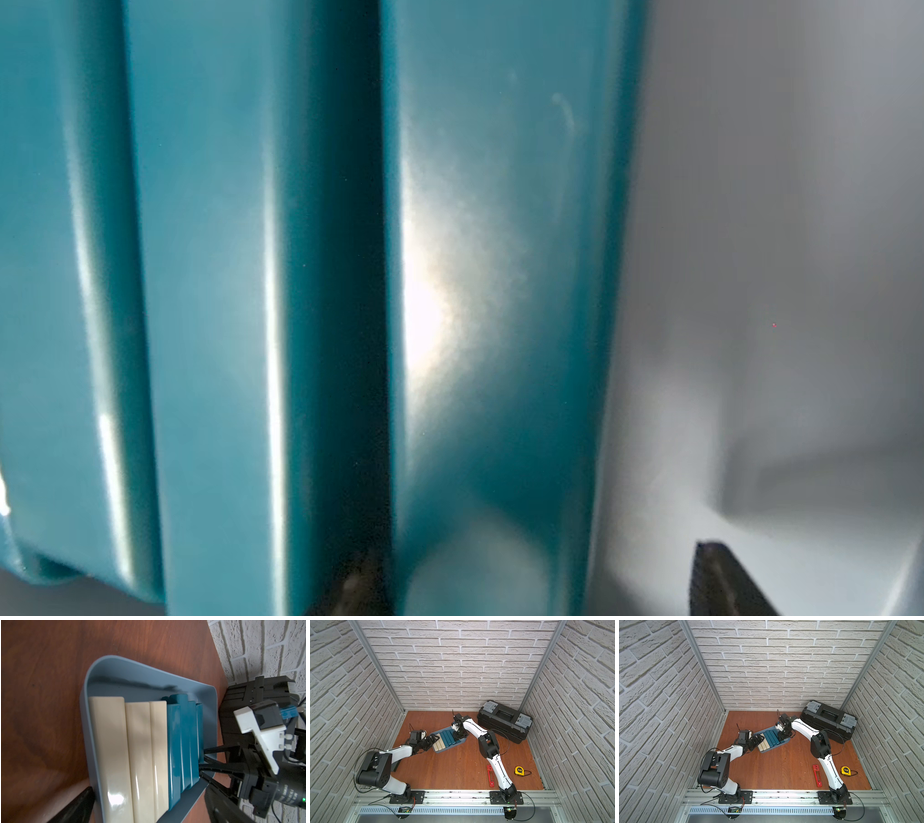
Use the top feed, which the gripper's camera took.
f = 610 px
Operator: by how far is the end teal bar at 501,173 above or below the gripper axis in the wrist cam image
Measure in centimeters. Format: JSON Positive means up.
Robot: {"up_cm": 6.4}
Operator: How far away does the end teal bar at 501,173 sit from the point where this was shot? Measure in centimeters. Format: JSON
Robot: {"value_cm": 6.6}
